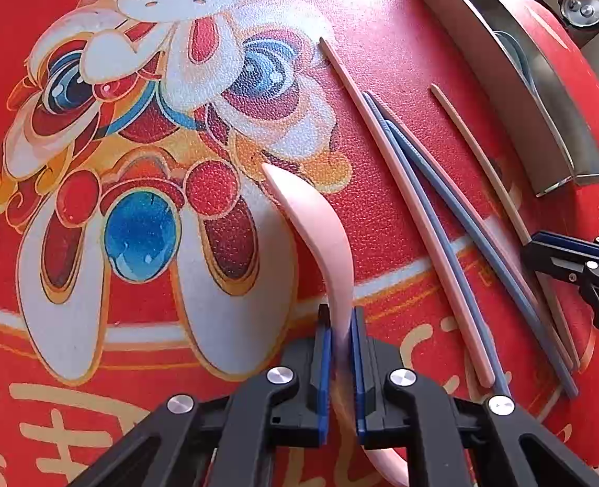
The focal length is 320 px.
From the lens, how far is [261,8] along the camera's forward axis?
0.178 m

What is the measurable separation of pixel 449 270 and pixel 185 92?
0.160 meters

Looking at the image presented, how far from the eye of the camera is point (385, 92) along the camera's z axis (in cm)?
17.7

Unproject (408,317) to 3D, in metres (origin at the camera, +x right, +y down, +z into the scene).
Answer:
(0.049, 0.034, 0.138)

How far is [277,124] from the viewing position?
0.152m

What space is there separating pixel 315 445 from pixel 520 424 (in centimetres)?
5.0

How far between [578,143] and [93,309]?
1.166 feet

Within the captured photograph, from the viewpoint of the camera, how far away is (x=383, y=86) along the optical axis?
0.178m

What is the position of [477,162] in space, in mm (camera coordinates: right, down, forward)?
(113, -52, 179)

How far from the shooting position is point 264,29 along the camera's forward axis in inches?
6.75

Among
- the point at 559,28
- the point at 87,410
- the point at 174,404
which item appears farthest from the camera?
the point at 559,28

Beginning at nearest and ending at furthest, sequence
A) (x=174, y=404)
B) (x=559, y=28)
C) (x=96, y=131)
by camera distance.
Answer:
1. (x=174, y=404)
2. (x=96, y=131)
3. (x=559, y=28)

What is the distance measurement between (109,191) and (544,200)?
0.274 meters

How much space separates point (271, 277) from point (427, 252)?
7.7 cm

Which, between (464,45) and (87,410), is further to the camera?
(464,45)

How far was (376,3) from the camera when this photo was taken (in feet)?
0.693

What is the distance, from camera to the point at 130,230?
0.400ft

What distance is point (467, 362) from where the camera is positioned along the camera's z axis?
13.8 centimetres

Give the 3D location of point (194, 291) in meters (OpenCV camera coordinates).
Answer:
(-0.042, 0.019, 0.122)

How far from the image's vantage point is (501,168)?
0.601 feet

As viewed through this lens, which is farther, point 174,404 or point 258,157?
point 258,157

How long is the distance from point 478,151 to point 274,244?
0.144m

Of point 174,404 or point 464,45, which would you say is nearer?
point 174,404
